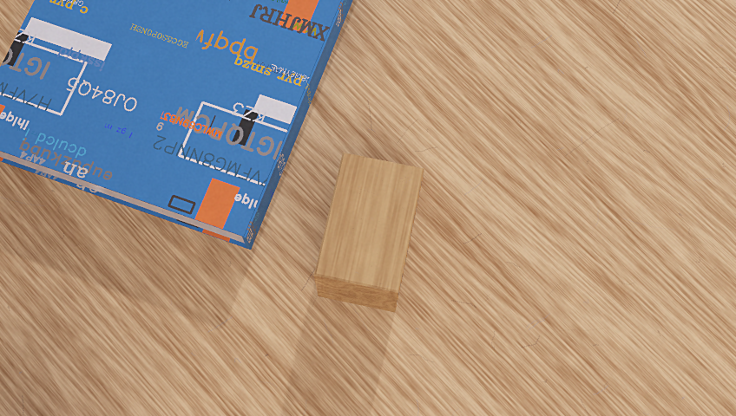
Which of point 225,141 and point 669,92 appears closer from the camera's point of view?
point 225,141

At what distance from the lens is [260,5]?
1.674 ft

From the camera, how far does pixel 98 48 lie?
0.502 meters

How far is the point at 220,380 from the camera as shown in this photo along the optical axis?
0.478m

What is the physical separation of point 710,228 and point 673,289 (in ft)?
0.126

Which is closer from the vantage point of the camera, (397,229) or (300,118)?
(397,229)

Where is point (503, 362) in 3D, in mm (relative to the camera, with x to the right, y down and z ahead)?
(66, 75, 481)

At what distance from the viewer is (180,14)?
508 millimetres

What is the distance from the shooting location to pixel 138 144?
0.487 m

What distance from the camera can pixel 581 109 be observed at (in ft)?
1.707

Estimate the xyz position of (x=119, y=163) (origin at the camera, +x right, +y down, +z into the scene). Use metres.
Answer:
(-0.121, -0.022, 0.484)

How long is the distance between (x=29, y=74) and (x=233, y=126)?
107 millimetres

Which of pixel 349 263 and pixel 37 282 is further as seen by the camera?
pixel 37 282

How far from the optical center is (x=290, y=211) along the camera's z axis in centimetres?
50.3

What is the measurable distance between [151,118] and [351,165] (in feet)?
0.350

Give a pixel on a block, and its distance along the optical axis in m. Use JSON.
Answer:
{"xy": [368, 231], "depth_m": 0.452}

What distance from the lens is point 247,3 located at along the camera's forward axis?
1.675ft

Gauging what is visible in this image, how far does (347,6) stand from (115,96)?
13.0 cm
